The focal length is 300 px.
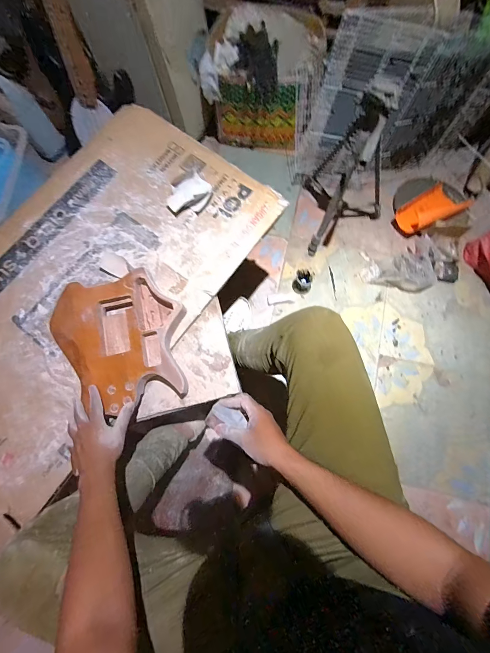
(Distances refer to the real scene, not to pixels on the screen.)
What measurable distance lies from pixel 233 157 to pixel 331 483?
132.5 cm

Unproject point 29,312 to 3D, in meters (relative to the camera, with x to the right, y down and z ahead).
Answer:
(-0.494, -0.033, 0.697)

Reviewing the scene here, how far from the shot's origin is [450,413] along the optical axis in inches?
39.52

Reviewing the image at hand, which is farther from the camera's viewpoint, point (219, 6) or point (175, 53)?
point (219, 6)

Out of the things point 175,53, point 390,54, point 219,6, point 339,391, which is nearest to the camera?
point 339,391

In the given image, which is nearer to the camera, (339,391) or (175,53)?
(339,391)

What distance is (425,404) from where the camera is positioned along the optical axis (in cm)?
101.3

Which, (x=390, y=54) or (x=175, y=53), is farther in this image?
(x=175, y=53)

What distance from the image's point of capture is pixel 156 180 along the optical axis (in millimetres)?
773

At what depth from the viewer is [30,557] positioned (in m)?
0.437

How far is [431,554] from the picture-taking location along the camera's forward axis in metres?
0.354

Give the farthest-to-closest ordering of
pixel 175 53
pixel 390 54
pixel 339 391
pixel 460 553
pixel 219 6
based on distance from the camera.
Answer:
pixel 219 6
pixel 175 53
pixel 390 54
pixel 339 391
pixel 460 553

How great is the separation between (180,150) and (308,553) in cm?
89.3

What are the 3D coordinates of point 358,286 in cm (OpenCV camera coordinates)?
(42.9, -15.2, 115.1)

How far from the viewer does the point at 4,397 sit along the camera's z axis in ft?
2.164

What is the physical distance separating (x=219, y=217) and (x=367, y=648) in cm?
77.9

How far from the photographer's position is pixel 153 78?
3.304 ft

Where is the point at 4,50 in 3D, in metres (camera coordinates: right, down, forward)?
(-1.014, -1.166, 1.284)

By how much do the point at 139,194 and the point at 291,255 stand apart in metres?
0.616

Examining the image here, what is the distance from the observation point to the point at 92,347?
0.643m

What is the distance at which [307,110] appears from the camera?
108.9 cm

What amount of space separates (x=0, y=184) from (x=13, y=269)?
2.040 feet

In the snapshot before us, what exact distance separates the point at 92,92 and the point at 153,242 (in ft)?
1.758
